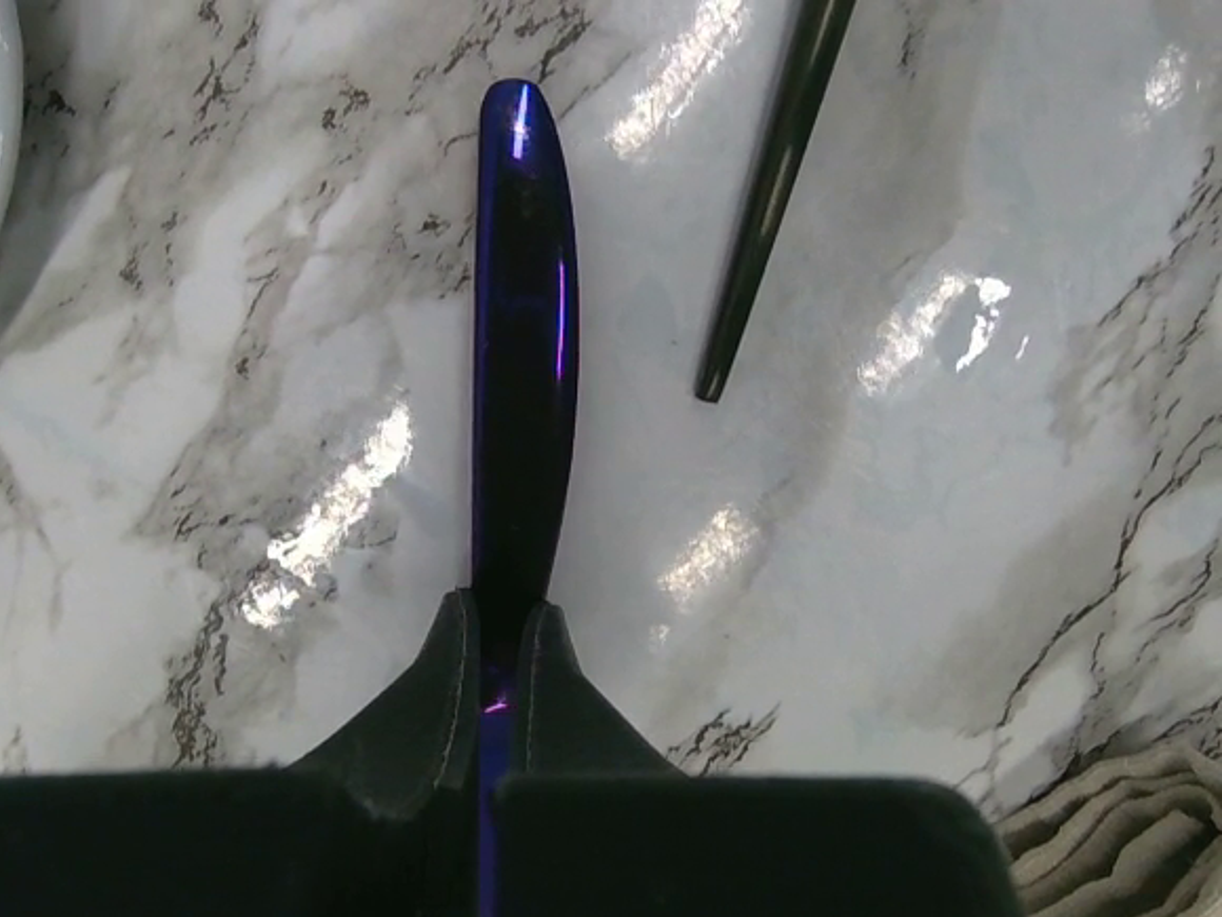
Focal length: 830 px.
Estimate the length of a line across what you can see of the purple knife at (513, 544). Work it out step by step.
Actual size ≈ 1.5 cm
Opposite edges: (473, 544), (558, 545)
Size in pixels = √((558 - 473)² + (545 - 544)²) = 85 px
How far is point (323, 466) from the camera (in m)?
0.14
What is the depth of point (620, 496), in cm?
14.7
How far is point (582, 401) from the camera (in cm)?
14.1
